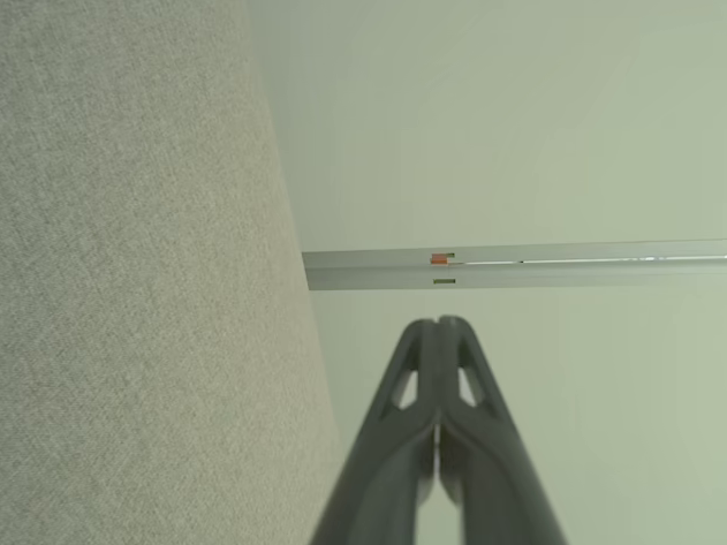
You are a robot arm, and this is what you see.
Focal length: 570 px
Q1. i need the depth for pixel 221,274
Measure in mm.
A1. Approx. 346 mm

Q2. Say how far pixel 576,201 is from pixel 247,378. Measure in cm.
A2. Approx. 58.8 cm

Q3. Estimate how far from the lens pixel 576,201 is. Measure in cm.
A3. Approx. 78.4 cm

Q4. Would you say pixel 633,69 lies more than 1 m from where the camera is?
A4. No

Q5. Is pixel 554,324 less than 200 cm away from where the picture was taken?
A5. Yes

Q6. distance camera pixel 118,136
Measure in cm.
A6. Approx. 25.6 cm

